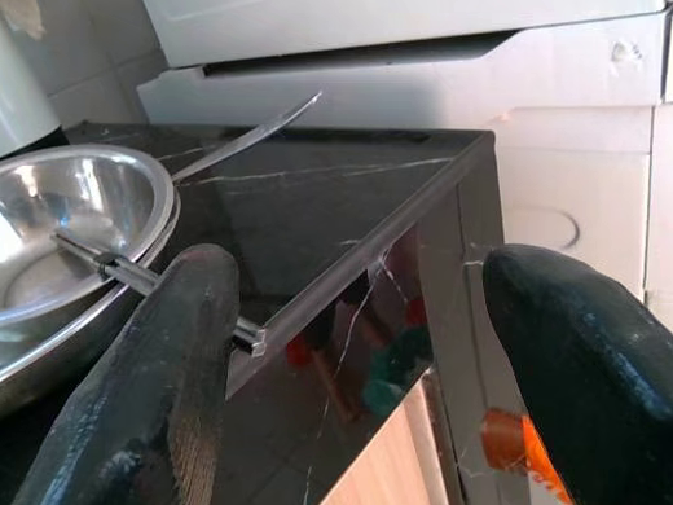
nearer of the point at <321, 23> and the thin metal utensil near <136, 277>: the thin metal utensil near <136, 277>
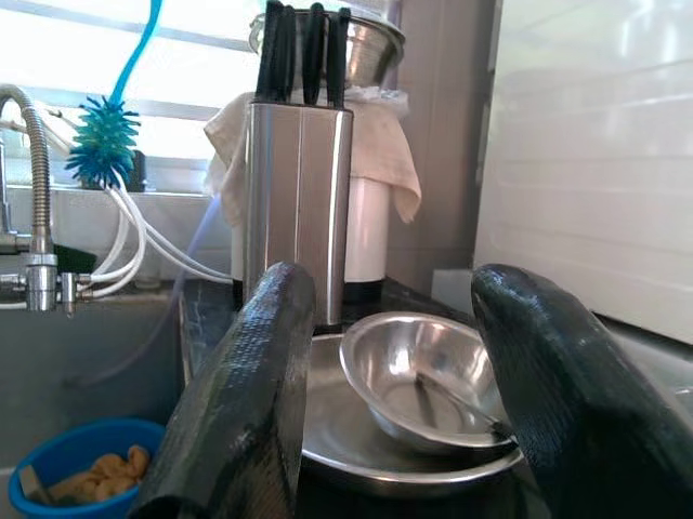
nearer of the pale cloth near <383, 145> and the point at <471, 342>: the point at <471, 342>
